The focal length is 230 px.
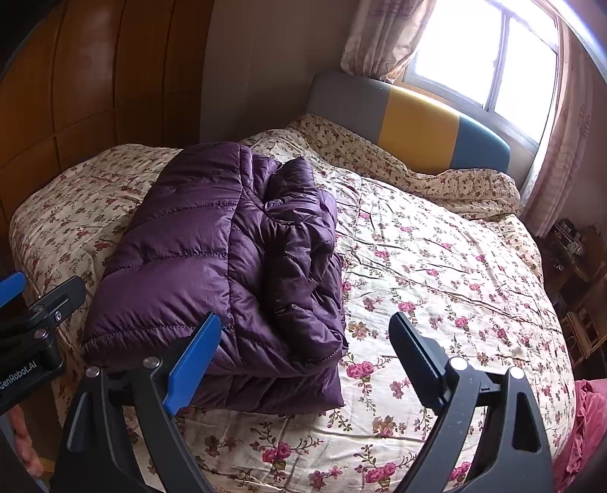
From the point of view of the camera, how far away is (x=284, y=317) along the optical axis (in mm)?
147

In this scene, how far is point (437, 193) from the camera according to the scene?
97.4 centimetres

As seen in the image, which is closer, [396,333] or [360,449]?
[396,333]

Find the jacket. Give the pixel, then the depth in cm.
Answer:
(228, 247), 17.8 cm

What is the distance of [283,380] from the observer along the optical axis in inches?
6.12

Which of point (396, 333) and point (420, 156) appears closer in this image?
point (396, 333)

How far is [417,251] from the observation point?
1.346 ft

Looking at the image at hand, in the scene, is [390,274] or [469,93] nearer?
[390,274]

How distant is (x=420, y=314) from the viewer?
0.292 metres

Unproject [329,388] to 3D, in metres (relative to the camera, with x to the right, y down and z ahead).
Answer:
(0.021, 0.107, 0.162)

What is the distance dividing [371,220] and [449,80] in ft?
4.466

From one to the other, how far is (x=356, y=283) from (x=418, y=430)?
0.690 feet

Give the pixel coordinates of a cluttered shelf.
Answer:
[581, 273]

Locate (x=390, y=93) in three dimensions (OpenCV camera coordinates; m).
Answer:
(0.425, -0.775, 0.875)

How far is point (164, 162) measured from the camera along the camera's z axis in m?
0.523

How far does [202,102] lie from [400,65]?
144.9cm

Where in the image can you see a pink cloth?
[584,425]

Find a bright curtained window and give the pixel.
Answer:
(482, 49)

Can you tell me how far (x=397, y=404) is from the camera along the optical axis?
18.7 centimetres

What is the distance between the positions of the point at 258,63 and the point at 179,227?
5.284ft

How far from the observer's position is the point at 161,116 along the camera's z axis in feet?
3.778
